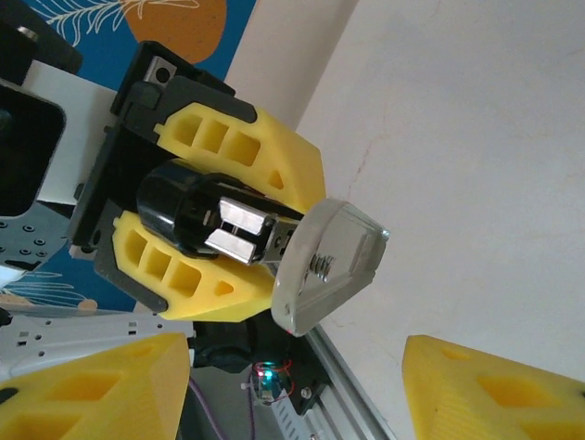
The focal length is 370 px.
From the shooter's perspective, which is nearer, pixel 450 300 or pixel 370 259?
pixel 370 259

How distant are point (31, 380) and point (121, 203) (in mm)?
90

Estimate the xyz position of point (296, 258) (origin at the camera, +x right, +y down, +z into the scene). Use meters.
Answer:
(0.001, 0.008, 0.081)

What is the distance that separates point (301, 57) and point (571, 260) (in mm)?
540

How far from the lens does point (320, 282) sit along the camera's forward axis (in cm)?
8.9

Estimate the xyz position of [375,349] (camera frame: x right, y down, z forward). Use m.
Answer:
(0.091, 0.141, 0.395)

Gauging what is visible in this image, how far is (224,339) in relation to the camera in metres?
0.426

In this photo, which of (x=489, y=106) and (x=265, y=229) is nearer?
(x=265, y=229)

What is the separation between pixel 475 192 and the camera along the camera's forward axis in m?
0.344

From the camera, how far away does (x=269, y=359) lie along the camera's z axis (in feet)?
1.572

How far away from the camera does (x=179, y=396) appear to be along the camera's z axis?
0.287 feet

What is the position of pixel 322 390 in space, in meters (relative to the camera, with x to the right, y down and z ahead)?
(0.036, 0.208, 0.443)

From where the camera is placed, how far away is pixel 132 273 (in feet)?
0.418

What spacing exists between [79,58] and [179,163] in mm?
121

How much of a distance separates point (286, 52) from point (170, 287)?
2.003 ft

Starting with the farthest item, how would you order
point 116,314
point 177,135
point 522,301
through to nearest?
point 116,314 > point 522,301 > point 177,135

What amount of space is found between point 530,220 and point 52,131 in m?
0.331

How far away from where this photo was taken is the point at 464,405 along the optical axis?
6.2cm

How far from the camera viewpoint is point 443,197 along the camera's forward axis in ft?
1.216

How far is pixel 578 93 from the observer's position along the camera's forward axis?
29.1 cm

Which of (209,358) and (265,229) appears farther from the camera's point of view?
(209,358)

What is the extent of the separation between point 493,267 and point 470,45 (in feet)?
0.781

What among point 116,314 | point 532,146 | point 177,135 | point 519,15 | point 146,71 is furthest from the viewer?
point 116,314
